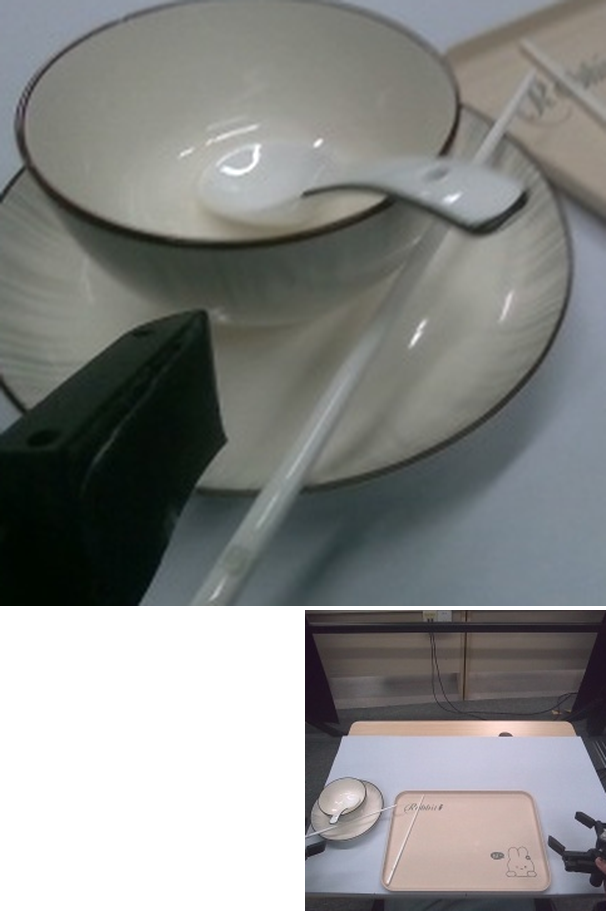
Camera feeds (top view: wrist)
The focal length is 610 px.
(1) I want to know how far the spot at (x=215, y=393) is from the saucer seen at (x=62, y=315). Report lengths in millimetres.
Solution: Looks like 121 millimetres.
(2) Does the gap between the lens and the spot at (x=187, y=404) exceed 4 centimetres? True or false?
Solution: True.
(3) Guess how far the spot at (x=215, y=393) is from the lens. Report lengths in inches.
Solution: That's 3.8 inches.
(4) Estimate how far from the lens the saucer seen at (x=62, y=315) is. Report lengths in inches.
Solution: Somewhere near 7.9 inches.
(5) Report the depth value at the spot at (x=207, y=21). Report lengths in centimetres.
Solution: I'd estimate 20.6 centimetres.
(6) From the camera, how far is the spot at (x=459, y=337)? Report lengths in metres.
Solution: About 0.193 metres from the camera.
